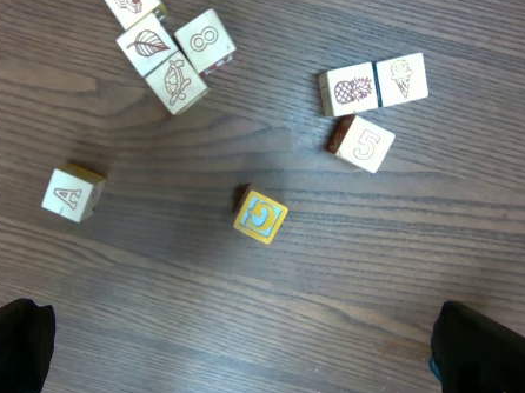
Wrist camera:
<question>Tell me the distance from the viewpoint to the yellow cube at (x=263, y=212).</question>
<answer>0.27 m</answer>
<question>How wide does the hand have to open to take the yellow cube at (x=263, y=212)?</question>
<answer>0.03 m</answer>
